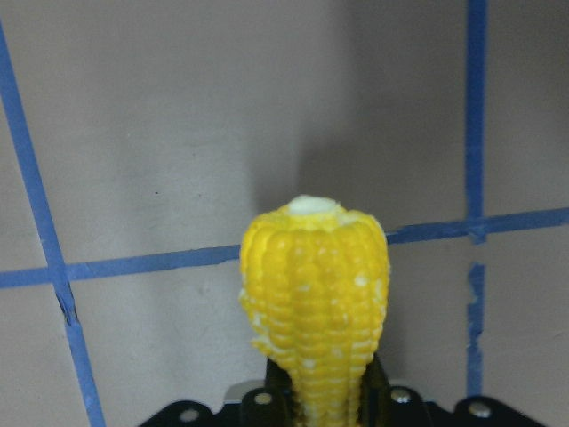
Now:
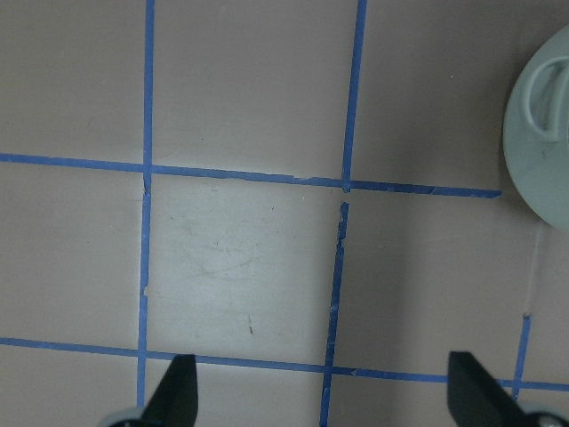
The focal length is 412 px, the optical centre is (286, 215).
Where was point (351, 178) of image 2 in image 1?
[485, 212]
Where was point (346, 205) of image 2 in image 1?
[479, 269]
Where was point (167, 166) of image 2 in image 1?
[98, 262]
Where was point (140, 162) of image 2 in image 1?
[43, 264]
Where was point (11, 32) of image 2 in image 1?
out of view
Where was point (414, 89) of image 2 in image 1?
out of view
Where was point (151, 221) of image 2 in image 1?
[96, 370]
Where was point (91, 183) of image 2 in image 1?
out of view
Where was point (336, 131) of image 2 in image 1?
[442, 120]
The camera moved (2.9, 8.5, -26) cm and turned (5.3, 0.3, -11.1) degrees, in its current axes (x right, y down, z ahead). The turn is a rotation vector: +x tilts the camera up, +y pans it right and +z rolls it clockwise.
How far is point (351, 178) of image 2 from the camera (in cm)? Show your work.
Match in image 1: (485, 212)
Lens distortion: small
Corrected for the turn = (485, 212) rotated by (-5.3, -0.3, 11.1) degrees = (477, 288)
Shift in x = 477 − 351 = 126 px
Pixels from centre = 477 − 286 = 191 px
Depth = (focal length × move right − pixels from centre × move ahead) ÷ shift = (412 × 2.9 − 191 × (-26)) ÷ 126 = (1194.8 − (-4966)) ÷ 126 = 6160.8 ÷ 126 = 48.9 cm
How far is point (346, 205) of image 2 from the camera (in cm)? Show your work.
Match in image 1: (479, 269)
Lens distortion: small
Corrected for the turn = (479, 269) rotated by (-5.3, -0.3, 11.1) degrees = (462, 345)
Shift in y = 345 − 205 = 140 px
Pixels from centre = 345 − 215 = 130 px
Depth = (focal length × move down − pixels from centre × move ahead) ÷ shift = (412 × 8.5 − 130 × (-26)) ÷ 140 = (3502 − (-3380)) ÷ 140 = 6882 ÷ 140 = 49.2 cm
